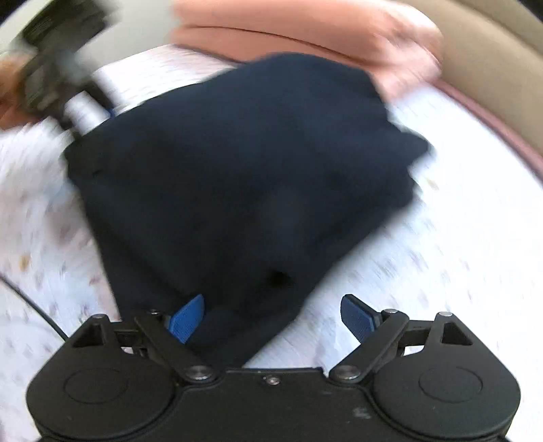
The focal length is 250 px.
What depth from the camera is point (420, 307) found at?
0.194 meters

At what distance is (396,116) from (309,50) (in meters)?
0.197

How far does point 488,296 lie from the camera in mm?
204

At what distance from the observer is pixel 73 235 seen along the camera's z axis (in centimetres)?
19.3

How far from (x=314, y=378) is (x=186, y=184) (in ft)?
0.485

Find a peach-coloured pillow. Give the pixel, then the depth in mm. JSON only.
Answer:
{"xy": [305, 30], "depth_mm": 297}

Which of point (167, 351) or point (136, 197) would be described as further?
point (136, 197)

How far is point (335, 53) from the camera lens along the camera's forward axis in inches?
12.20

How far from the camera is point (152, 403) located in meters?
0.042

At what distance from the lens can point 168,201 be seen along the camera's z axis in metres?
0.164

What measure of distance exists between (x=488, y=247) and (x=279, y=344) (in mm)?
294

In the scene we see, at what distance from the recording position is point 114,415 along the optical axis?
0.035 meters

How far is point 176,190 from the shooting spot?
0.537 ft

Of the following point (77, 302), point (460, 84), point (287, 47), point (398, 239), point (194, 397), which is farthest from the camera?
point (460, 84)

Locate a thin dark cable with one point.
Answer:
[31,304]

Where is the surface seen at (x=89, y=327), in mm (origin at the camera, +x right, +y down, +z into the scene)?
(-68, 33, 70)

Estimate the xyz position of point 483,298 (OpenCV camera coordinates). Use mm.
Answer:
(231, 66, 203)

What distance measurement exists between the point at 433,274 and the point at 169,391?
0.247 metres

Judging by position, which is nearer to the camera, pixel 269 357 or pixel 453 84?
pixel 269 357
